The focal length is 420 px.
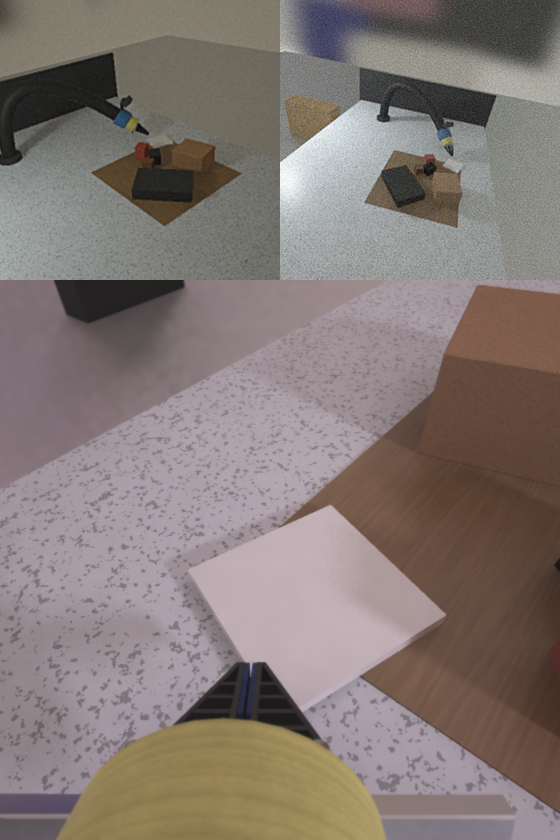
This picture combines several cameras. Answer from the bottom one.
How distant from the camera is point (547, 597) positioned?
0.19 meters

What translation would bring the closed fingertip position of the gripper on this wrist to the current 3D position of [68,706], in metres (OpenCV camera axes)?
(-0.073, 0.018, 0.019)

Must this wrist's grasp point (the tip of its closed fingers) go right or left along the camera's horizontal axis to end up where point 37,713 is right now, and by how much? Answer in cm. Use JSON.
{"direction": "left", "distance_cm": 8.5}

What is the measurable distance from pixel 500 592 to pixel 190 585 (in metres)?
0.15

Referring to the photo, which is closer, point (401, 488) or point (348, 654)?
point (348, 654)

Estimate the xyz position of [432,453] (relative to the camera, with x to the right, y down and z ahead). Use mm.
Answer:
(95, -66, 263)

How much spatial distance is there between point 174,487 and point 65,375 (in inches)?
89.98

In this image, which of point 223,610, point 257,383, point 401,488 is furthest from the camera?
point 257,383

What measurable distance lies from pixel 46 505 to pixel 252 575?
0.448 feet

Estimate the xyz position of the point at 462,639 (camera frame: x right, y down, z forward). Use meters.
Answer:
(0.078, 0.034, 0.181)

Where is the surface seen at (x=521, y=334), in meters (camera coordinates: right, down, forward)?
(0.133, -0.124, 0.234)

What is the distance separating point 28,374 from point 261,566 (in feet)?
8.13

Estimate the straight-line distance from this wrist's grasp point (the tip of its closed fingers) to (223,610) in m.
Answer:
0.04

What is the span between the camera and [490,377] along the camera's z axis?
0.22 m

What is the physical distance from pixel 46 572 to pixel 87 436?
5.774 ft

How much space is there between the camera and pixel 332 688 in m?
0.16

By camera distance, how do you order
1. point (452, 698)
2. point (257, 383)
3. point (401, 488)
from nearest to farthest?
point (452, 698) → point (401, 488) → point (257, 383)

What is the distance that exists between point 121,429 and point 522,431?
25.2cm

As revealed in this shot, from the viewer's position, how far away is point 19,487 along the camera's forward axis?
256 millimetres

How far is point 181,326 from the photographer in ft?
8.15

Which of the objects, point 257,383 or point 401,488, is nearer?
point 401,488

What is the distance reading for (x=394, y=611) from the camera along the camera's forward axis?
0.18 metres

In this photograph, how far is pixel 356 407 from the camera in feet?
1.01

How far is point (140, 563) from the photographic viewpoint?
0.21m

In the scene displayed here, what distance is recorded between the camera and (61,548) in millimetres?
222

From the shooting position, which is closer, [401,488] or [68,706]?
[68,706]
